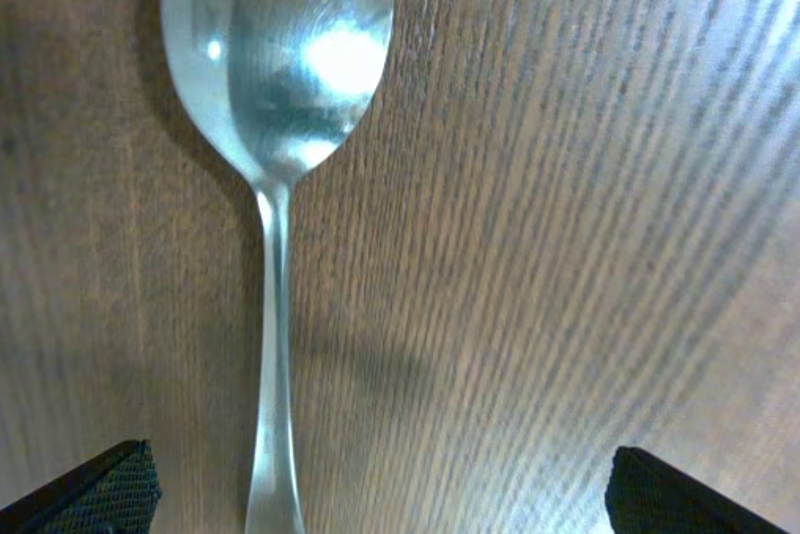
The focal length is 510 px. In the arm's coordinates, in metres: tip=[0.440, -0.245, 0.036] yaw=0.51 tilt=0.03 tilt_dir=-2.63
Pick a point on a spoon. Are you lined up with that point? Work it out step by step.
Spoon: pixel (276, 60)
Spot straight below the gripper: (382, 350)
Error right in the picture ≈ -0.021 m
Error up in the picture ≈ 0.069 m
Picture right, in the arm's axes = (cos(yaw), sin(yaw)) = (cos(0.51), sin(0.51)) = (0.873, 0.488)
Picture up, in the arm's axes = (-sin(yaw), cos(yaw)) = (-0.488, 0.873)
Move = error right × picture right + error up × picture up = -0.021 × (0.873, 0.488) + 0.069 × (-0.488, 0.873) = (-0.052, 0.050) m
Target = tip + move = (0.440, -0.245) + (-0.052, 0.050) = (0.388, -0.195) m
Length of the move = √((-0.052)² + 0.050²) = 0.072 m
Lined up (within 0.02 m)? 0.072 ≥ 0.02, so no
